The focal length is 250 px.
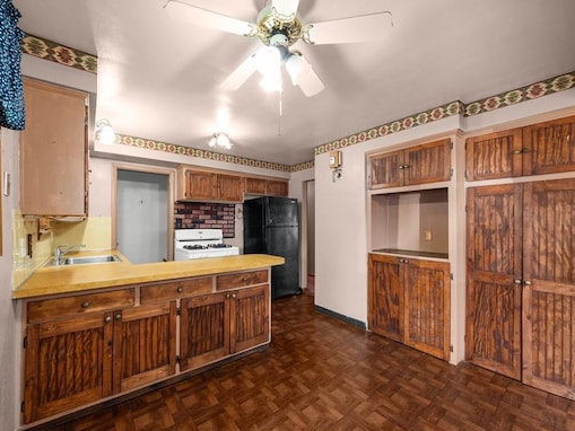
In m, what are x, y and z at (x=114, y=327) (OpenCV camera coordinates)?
(-1.15, 0.74, 1.57)

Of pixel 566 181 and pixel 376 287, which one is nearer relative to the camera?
pixel 566 181

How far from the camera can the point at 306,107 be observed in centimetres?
250

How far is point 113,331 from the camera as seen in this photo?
5.15 ft

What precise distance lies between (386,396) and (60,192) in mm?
2714

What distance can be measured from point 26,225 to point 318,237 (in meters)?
3.06

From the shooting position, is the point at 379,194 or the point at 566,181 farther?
the point at 379,194

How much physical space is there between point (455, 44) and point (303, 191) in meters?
3.29

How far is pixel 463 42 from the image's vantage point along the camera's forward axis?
1627mm

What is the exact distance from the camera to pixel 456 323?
2374mm

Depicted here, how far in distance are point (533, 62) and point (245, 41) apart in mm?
1975

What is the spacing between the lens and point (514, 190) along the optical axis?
7.24 ft

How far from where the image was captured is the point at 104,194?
333 cm

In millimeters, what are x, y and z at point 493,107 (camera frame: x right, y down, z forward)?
(1795, -943, 2354)

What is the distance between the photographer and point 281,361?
2.25 m

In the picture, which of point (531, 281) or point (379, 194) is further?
point (379, 194)

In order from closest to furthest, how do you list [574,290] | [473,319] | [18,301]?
[18,301] < [574,290] < [473,319]

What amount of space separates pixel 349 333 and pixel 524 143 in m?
2.40

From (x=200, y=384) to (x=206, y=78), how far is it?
237cm

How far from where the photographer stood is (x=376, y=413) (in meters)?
1.69

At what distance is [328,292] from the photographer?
3.49 meters

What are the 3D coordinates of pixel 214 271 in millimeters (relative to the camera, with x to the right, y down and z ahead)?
(-589, 445, 1943)

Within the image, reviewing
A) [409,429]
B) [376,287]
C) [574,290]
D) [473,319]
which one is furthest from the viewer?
[376,287]
